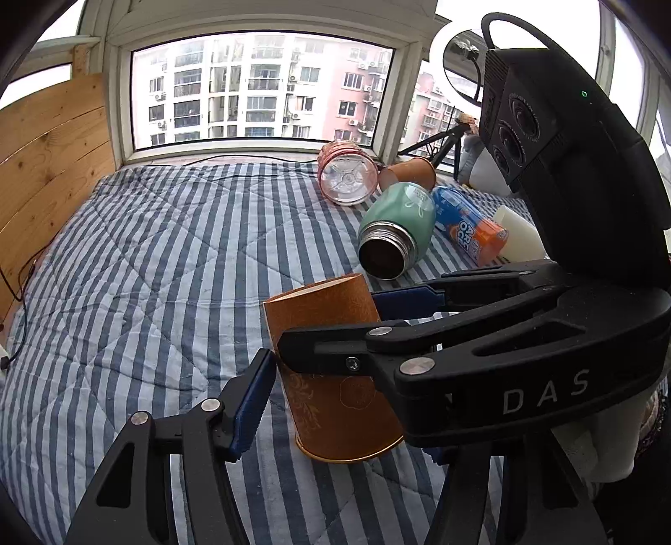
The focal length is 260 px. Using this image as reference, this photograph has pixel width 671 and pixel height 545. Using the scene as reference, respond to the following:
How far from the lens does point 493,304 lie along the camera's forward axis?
69 millimetres

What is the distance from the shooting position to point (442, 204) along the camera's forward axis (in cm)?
33.2

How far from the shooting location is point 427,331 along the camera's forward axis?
6.6 cm

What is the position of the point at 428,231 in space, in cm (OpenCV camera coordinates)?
(9.4, -5.6, 25.1)

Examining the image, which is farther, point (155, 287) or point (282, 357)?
point (155, 287)

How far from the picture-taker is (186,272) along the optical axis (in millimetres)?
222

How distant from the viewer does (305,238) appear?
0.950 feet

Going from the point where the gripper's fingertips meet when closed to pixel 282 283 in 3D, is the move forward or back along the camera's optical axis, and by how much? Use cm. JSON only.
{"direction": "forward", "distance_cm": 10.5}

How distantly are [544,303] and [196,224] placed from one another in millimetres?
331

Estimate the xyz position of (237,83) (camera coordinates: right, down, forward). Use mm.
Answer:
(-231, -472, 431)

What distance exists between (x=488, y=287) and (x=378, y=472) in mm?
130

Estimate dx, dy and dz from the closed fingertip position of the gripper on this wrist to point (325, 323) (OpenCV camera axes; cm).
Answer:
(-0.5, -1.9, -2.4)

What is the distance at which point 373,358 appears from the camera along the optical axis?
0.070 m

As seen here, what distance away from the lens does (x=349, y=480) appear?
0.126 metres

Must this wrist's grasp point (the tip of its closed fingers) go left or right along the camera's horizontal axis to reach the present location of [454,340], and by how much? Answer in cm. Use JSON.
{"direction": "right", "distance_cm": 3.3}

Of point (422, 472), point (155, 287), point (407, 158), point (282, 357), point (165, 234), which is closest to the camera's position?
point (282, 357)

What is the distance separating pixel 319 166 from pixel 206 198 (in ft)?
0.561

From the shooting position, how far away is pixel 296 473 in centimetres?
12.5

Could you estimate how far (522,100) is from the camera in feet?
0.165

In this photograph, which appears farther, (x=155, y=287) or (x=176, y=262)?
(x=176, y=262)

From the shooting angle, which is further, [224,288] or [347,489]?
[224,288]

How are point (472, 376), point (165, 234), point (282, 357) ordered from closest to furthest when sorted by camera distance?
point (472, 376) → point (282, 357) → point (165, 234)

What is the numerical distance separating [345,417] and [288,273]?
0.166 m

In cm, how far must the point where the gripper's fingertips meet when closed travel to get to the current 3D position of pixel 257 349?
8.0

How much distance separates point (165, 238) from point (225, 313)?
0.143 meters

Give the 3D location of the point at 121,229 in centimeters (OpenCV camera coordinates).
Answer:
(-28.5, -7.6, 24.8)

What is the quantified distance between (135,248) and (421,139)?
0.681 m
